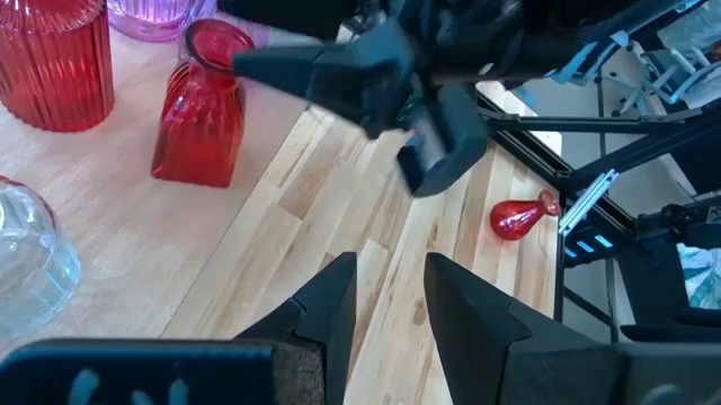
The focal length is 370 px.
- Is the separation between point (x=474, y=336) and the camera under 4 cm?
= no
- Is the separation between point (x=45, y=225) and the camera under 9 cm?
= no
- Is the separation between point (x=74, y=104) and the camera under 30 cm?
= yes
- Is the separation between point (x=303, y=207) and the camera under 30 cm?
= no
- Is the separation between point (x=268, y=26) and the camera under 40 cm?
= yes
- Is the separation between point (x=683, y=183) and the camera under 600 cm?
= yes
